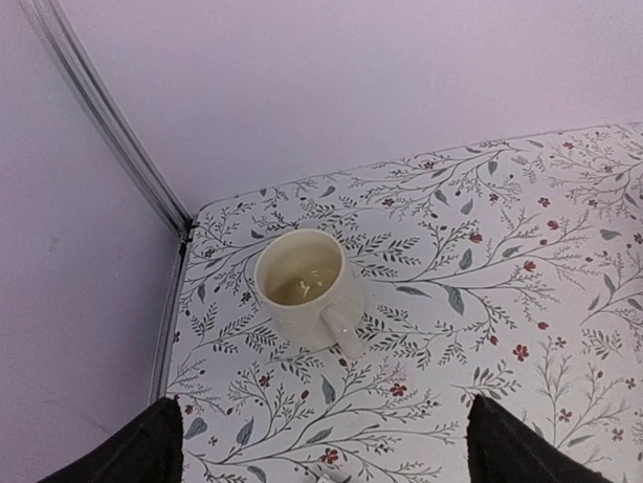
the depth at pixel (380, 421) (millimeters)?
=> 300
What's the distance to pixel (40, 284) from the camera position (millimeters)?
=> 291
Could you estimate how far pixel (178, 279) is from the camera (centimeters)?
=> 52.1
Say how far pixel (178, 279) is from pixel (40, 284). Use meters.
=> 0.241
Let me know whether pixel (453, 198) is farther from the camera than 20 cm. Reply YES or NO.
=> YES.
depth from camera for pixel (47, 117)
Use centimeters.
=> 31.9
